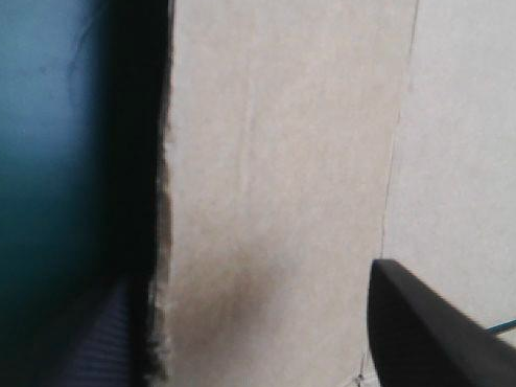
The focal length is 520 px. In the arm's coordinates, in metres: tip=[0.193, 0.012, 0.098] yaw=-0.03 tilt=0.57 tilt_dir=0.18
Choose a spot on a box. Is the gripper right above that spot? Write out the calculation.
Box: at (282, 151)
Spot straight below the gripper: (239, 292)
Error right in the picture ≈ 0.018 m
Error up in the picture ≈ 0.031 m
Picture right, in the arm's axes = (cos(yaw), sin(yaw)) = (cos(-0.03), sin(-0.03)) = (1.000, -0.030)
Picture up, in the arm's axes = (-sin(yaw), cos(yaw)) = (0.030, 1.000)
Move = error right · picture right + error up · picture up = 0.018 · (1.000, -0.030) + 0.031 · (0.030, 1.000) = (0.019, 0.030) m
New position = tip + move = (0.193, 0.012) + (0.019, 0.030) = (0.212, 0.042) m
Length of the move = √(0.019² + 0.030²) = 0.036 m
Lined up (within 0.02 m)? 0.036 ≥ 0.02, so no
